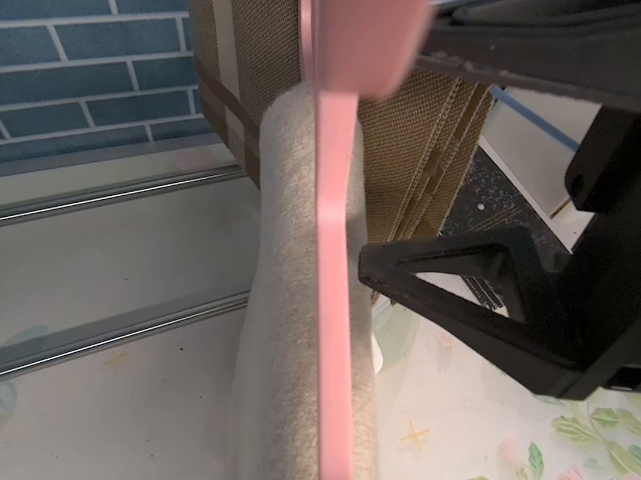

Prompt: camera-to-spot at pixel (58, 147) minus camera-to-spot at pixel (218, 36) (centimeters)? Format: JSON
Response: {"result_cm": 19.4}

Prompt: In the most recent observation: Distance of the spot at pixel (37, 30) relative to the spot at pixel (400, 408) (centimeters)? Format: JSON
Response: {"result_cm": 51.7}

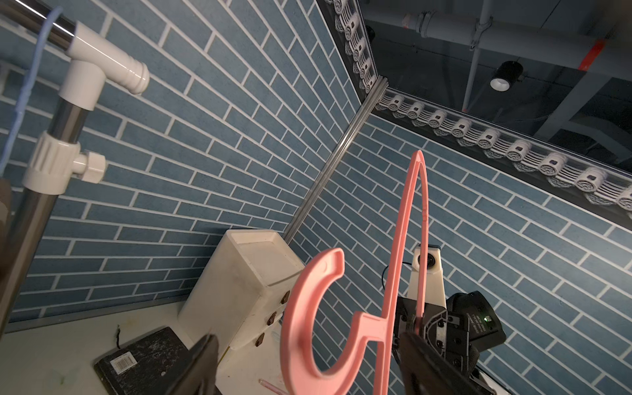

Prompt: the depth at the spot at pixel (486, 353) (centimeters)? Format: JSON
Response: {"result_cm": 59.9}

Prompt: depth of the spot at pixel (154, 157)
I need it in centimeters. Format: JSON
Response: {"result_cm": 44.4}

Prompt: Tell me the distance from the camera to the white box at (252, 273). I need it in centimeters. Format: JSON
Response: {"result_cm": 52.8}

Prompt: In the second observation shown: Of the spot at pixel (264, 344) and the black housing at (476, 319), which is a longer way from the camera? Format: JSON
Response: {"result": "spot at pixel (264, 344)"}

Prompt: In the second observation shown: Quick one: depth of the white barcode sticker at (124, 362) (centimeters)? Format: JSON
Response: {"result_cm": 44.3}

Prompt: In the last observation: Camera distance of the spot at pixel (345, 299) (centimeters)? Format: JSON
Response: {"result_cm": 81.7}

